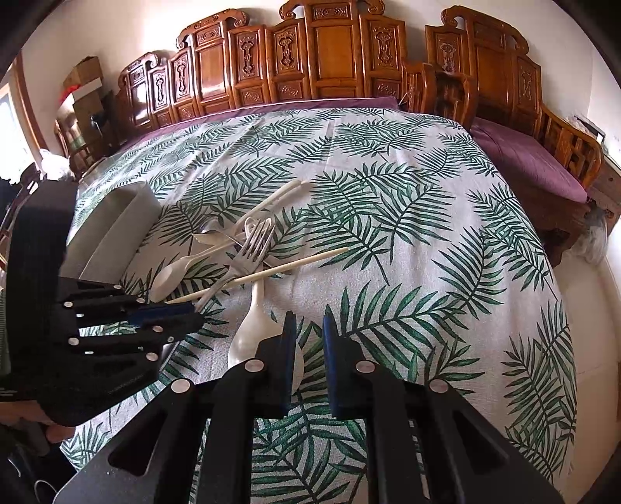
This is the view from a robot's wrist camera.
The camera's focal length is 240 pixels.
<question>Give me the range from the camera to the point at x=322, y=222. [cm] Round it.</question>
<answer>25 centimeters</answer>
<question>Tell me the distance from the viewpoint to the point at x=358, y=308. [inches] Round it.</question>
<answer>7 inches</answer>
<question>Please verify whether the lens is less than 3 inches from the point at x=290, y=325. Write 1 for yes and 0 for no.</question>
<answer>0</answer>
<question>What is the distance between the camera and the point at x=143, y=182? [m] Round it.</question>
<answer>0.28 meters</answer>
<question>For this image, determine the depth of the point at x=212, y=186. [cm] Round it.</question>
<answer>32 centimeters</answer>
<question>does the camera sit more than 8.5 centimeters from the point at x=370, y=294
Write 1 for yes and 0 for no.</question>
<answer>1</answer>
